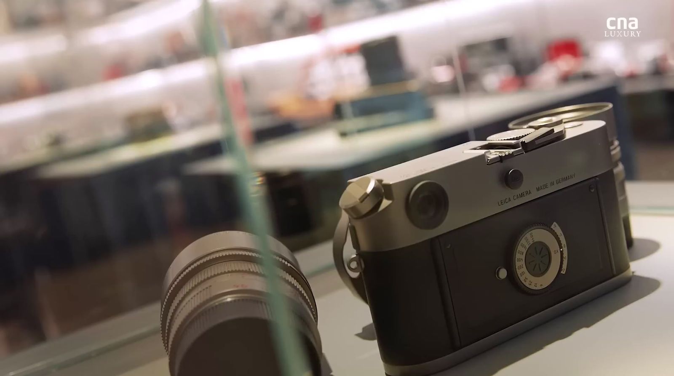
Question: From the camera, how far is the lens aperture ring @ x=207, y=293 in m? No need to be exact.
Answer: roughly 0.35 m

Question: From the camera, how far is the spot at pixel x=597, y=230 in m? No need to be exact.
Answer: roughly 0.40 m

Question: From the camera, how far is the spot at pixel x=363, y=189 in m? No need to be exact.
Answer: roughly 0.36 m

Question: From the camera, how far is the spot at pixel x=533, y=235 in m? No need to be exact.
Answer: roughly 0.38 m

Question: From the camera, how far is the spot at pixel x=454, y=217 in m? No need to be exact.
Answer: roughly 0.37 m

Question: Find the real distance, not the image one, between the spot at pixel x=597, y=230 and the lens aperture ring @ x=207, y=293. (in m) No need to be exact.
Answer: roughly 0.16 m

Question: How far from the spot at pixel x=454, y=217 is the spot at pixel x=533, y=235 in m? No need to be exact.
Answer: roughly 0.04 m

